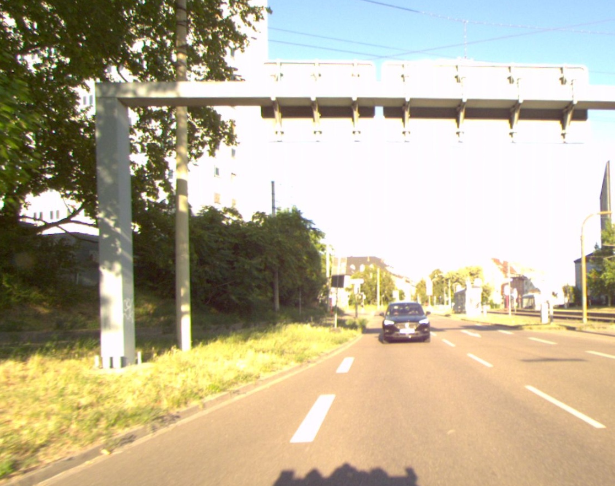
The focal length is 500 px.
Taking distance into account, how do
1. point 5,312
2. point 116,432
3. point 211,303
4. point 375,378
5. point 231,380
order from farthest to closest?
point 211,303 → point 5,312 → point 375,378 → point 231,380 → point 116,432

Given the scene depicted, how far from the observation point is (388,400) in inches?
327

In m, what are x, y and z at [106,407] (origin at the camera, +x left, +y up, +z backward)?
(2.80, -2.43, -7.91)

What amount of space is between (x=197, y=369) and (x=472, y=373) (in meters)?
5.77

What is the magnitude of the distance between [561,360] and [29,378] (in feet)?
37.4

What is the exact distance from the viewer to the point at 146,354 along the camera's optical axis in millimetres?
12248

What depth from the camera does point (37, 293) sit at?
22.1m

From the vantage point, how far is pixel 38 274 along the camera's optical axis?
22.9 meters

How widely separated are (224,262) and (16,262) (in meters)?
9.95

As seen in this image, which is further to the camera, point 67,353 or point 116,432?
point 67,353

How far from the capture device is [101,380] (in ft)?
33.4

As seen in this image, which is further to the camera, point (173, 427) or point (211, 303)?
point (211, 303)

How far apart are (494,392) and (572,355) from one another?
6.25 m

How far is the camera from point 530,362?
1146cm

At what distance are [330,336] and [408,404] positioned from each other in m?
11.8

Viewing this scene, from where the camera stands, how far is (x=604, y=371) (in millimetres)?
9476

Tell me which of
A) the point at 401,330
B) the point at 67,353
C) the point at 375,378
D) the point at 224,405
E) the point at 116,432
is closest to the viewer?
the point at 116,432

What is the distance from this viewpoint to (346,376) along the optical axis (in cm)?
1143

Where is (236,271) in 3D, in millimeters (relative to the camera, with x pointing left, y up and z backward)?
(3580, -1735, -29537)

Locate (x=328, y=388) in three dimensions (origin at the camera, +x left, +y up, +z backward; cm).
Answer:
(-48, -293, -999)

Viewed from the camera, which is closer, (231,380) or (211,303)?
(231,380)

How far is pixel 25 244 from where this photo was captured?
2172 cm

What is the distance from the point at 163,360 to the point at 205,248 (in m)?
16.5
